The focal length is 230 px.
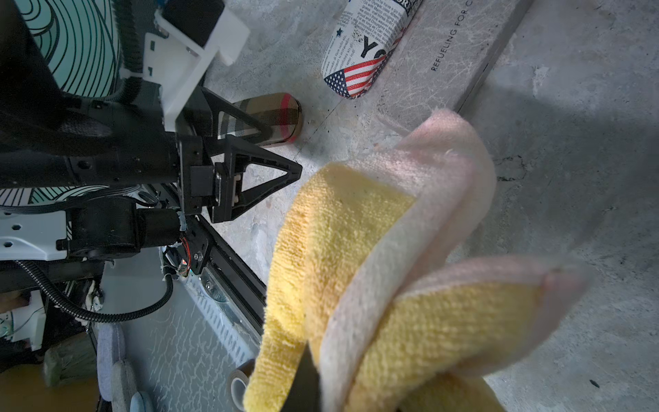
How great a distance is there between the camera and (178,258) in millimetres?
429

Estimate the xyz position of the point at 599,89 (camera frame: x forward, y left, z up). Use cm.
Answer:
(16.9, -19.4, 7.8)

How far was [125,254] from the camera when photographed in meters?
0.345

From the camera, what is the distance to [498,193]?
0.638ft

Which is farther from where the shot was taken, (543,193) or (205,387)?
(205,387)

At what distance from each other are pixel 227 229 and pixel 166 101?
251 mm

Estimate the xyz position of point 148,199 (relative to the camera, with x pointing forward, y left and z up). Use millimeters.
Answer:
(482, 390, 9)

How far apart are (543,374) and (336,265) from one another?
215mm

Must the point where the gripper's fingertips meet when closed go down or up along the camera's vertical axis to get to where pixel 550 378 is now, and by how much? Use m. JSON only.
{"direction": "down", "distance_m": 0.073}

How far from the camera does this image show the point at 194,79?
0.159m

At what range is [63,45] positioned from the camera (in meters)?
0.453

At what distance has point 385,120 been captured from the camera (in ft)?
0.716

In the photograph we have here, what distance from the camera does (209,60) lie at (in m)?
0.157

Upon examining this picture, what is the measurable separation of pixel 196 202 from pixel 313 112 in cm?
17.9

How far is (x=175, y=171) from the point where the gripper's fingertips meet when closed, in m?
0.181

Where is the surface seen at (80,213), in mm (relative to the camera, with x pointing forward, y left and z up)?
(312, 345, -12)

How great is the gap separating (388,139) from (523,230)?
0.140 meters

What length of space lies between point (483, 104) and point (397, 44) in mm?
107

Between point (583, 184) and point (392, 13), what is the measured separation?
0.208m

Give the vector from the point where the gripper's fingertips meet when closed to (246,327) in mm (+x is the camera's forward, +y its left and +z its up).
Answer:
(251, 138, -121)

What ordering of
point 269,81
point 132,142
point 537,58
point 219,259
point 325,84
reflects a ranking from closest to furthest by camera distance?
point 132,142 → point 537,58 → point 325,84 → point 269,81 → point 219,259

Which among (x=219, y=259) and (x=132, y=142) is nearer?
(x=132, y=142)

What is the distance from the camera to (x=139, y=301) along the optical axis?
52.9 cm

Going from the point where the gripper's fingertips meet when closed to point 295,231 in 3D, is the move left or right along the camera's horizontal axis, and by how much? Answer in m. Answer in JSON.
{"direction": "left", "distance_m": 0.021}

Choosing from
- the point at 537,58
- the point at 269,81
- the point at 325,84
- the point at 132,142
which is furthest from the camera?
the point at 269,81

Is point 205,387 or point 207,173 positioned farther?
point 205,387

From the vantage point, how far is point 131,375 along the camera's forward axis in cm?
52.3
